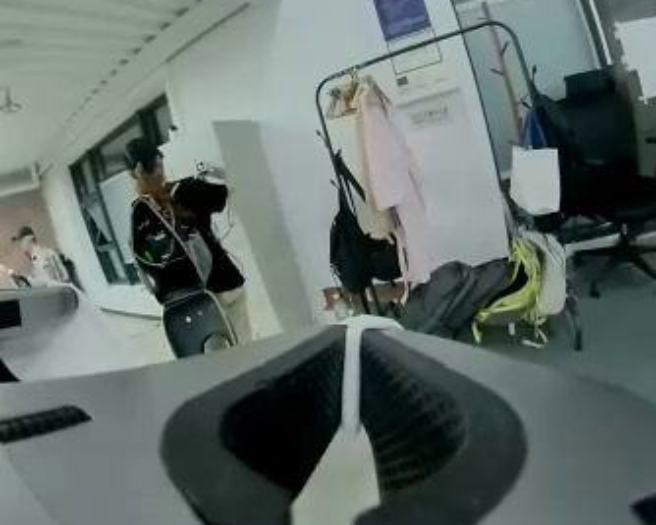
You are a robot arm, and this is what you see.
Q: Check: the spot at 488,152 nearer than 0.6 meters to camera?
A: no
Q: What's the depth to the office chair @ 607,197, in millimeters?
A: 1159 millimeters
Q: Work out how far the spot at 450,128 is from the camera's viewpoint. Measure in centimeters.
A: 155.5 centimeters
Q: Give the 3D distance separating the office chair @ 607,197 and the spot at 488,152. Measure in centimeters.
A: 72.4 centimeters
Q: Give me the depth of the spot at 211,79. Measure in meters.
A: 2.040 meters
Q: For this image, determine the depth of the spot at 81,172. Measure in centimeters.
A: 398.8 centimeters
